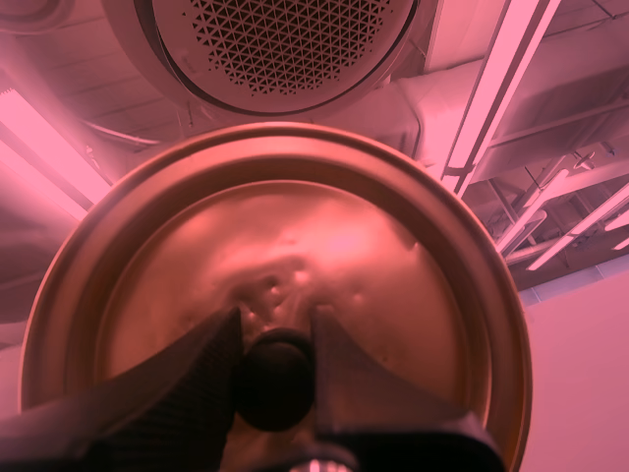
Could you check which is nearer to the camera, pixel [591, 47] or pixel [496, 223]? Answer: Pixel [591, 47] is closer.
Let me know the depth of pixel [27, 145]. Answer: About 1.25 meters.
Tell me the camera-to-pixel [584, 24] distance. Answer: It's 2.20 meters away.
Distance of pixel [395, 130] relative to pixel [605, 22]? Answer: Approximately 1.41 meters.
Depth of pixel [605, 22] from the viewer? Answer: Pixel [605, 22] sits about 2.15 meters away.
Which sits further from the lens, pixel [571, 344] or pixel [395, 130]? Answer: Pixel [395, 130] lies farther out.
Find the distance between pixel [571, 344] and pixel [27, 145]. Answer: ~1.58 meters
